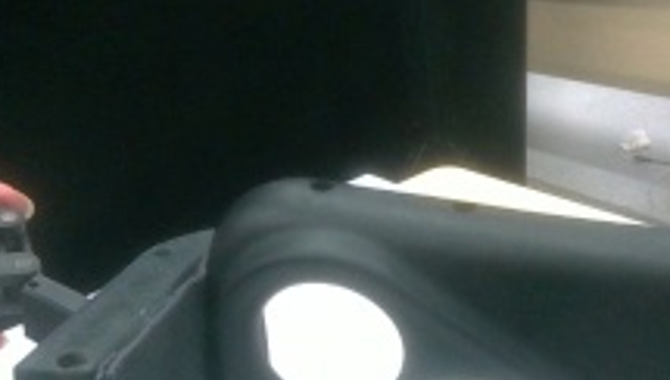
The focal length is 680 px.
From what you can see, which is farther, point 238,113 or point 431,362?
point 238,113

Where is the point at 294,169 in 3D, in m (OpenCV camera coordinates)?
(-0.081, -0.043, 1.501)

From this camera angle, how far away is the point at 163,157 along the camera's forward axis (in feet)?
4.342

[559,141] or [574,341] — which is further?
[559,141]

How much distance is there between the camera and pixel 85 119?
1229mm

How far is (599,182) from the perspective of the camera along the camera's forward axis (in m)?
1.976

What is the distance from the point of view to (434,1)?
4.928 ft

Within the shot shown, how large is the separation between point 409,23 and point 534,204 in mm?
1039

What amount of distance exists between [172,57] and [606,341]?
1294 millimetres

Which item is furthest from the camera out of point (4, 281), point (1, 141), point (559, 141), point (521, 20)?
point (559, 141)

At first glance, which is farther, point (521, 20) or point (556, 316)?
point (521, 20)

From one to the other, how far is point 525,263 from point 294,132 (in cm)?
141.8

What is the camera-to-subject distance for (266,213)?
0.280 feet

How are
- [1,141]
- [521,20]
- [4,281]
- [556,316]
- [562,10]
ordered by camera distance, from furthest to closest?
1. [562,10]
2. [521,20]
3. [1,141]
4. [4,281]
5. [556,316]

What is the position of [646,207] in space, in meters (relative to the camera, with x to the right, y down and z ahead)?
(0.868, 0.046, 1.784)

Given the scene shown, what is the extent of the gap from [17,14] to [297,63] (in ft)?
1.706

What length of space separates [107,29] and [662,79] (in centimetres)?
126.7

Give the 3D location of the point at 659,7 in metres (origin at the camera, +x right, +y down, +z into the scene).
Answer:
(0.785, -0.445, 1.562)

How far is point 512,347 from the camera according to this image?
78 millimetres

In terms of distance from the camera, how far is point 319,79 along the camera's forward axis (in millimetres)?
1499

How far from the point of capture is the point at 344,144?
157.2cm

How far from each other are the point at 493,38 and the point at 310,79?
40.3cm

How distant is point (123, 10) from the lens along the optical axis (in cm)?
123.5
